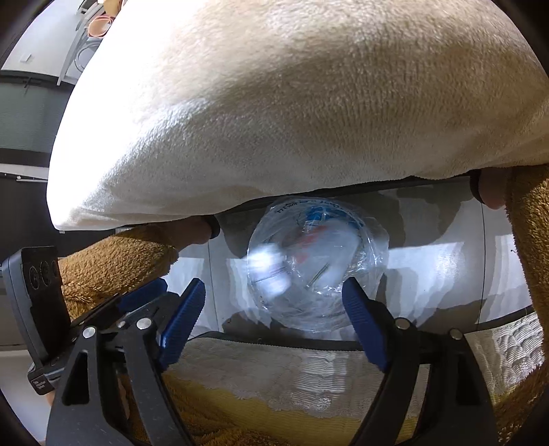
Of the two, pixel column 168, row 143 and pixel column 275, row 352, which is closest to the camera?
pixel column 168, row 143
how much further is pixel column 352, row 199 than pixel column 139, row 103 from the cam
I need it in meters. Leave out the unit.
0.359
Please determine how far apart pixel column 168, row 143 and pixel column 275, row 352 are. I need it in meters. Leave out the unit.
0.419
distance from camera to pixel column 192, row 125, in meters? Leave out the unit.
0.075
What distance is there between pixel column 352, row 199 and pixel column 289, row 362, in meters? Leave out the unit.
0.358
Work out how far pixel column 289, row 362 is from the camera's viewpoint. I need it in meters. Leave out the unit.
0.339
